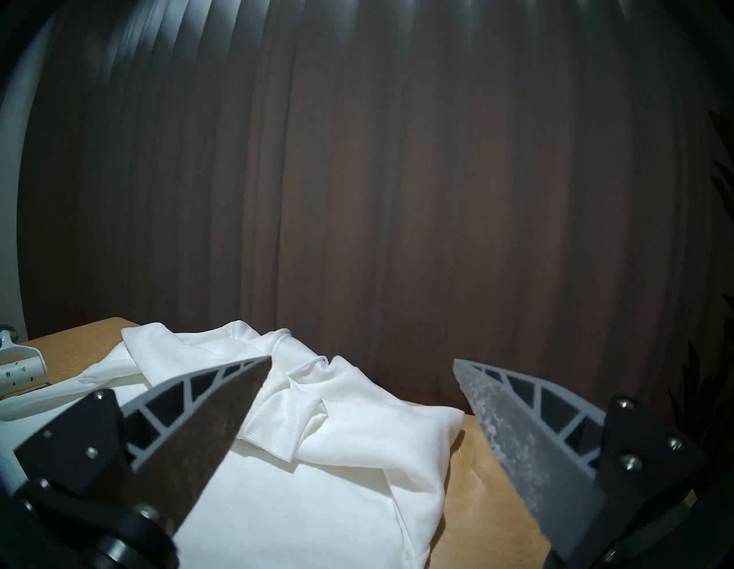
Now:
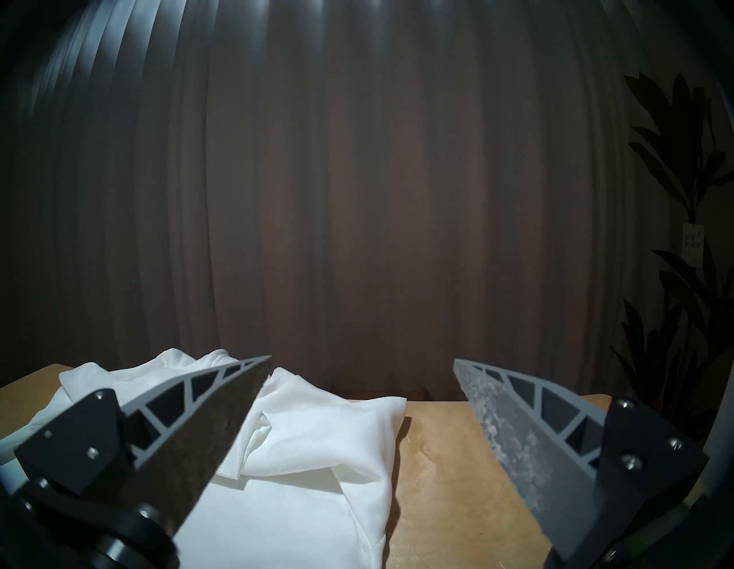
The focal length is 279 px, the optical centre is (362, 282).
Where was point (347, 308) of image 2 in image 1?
[404, 305]
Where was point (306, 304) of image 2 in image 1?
[364, 295]
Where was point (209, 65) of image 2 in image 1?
[296, 48]
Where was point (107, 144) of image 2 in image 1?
[190, 116]
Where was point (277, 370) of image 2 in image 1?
[335, 358]
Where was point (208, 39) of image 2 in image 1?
[297, 22]
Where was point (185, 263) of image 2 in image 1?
[255, 239]
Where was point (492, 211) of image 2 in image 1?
[573, 226]
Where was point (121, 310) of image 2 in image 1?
[188, 274]
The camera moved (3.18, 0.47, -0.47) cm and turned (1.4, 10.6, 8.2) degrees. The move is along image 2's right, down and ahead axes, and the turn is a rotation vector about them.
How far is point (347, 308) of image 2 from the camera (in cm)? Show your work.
Match in image 1: (404, 305)
Lens distortion: small
Corrected for the turn = (404, 305) rotated by (-1.4, -10.6, -8.2) degrees = (356, 309)
Disparity in x = 356 - 347 = 9 px, too small to triangulate
Estimated depth ≈ 102.1 cm
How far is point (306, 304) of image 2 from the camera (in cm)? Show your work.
Match in image 1: (364, 295)
Lens distortion: small
Corrected for the turn = (364, 295) rotated by (-1.4, -10.6, -8.2) degrees = (314, 305)
Disparity in x = 314 - 306 = 8 px, too small to triangulate
Estimated depth ≈ 102.5 cm
